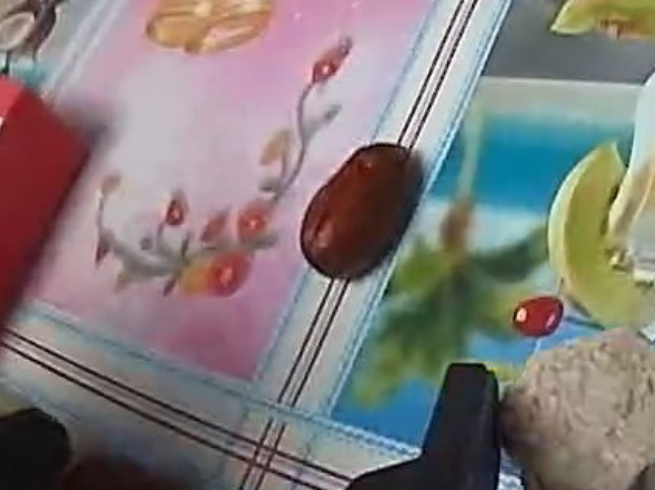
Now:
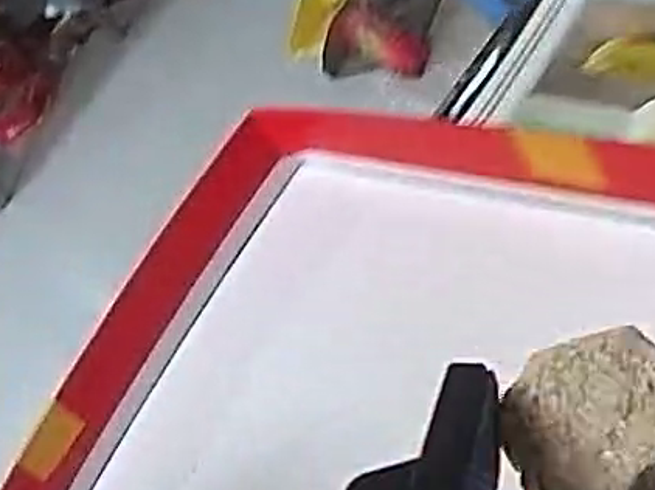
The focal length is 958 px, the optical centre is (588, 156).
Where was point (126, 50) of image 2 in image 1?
out of view
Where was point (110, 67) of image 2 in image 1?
out of view
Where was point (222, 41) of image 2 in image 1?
out of view
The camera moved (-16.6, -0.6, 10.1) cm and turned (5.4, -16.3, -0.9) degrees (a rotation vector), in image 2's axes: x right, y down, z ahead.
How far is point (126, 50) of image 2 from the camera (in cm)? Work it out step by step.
Match in image 1: out of view, so can't triangulate
Depth ≈ 329.9 cm
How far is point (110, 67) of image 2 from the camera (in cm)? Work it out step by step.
Match in image 1: out of view, so can't triangulate
Depth ≈ 329.5 cm
